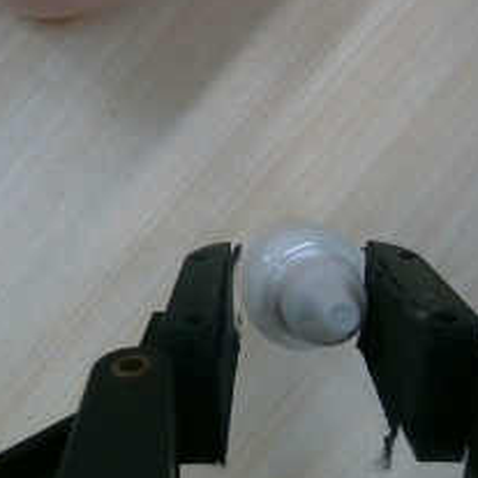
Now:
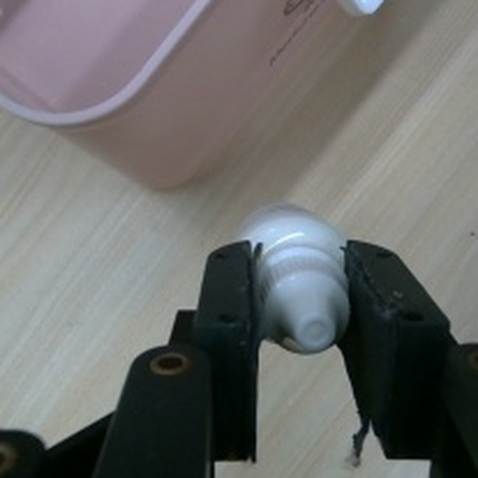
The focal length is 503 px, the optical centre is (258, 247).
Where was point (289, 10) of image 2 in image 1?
out of view
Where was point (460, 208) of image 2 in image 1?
out of view
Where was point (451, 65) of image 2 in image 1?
out of view
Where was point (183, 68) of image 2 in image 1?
out of view
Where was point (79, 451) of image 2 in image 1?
on the gripper
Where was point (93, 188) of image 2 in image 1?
out of view
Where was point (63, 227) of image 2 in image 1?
out of view
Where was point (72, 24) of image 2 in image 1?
out of view
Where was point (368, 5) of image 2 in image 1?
out of view
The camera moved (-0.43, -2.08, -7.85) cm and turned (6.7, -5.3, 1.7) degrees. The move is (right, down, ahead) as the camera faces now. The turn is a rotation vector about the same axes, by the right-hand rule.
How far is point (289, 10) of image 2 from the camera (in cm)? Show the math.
In image 1: out of view, so can't triangulate
Depth by eye ≈ 18.7 cm
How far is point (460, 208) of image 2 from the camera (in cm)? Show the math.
In image 1: out of view, so can't triangulate
Depth by eye ≈ 24.6 cm
